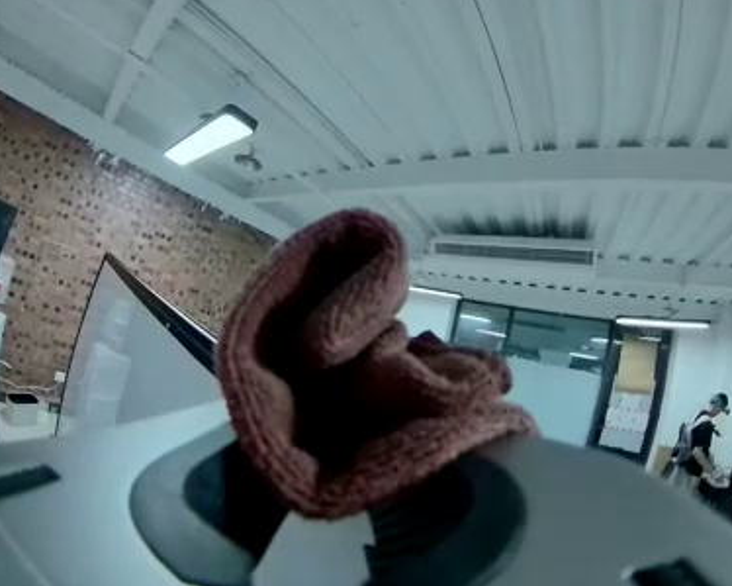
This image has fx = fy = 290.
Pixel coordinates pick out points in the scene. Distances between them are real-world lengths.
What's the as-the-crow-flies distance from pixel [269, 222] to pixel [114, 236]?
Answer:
About 5.6 ft apart.
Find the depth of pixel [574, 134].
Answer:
That's 4.0 ft.
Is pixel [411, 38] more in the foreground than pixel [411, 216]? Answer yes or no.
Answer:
yes
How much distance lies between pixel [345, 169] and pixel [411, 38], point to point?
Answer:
About 4.3 ft apart.
